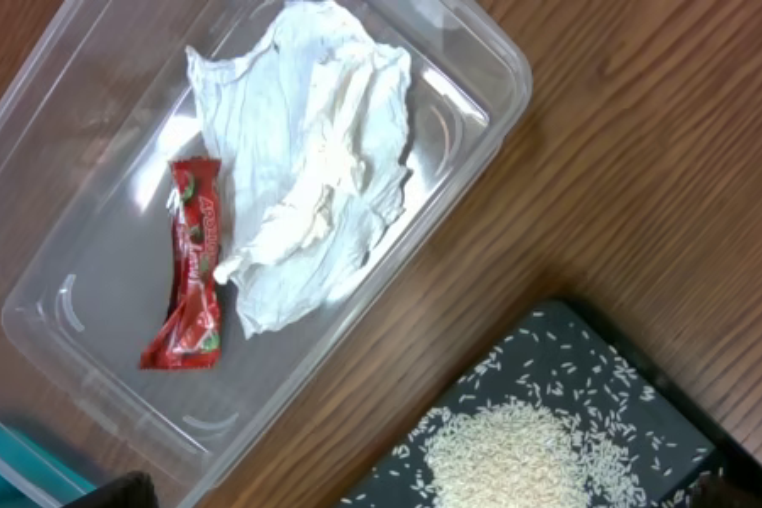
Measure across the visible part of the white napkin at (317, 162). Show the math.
Physical size ≈ 11.1 cm
Edge pixels: (222, 175), (402, 151)
Size in the image = √((402 − 222)² + (175 − 151)²) = 182 px
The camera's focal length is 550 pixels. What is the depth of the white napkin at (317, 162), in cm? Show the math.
Distance = focal length × physical size / size in the image = 550 × 11.1 / 182 = 33.5 cm
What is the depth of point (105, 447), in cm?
38.6
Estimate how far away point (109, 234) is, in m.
0.36
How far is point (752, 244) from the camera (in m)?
0.33
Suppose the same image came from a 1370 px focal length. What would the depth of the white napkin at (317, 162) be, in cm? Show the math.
Distance = focal length × physical size / size in the image = 1370 × 11.1 / 182 = 83.6 cm
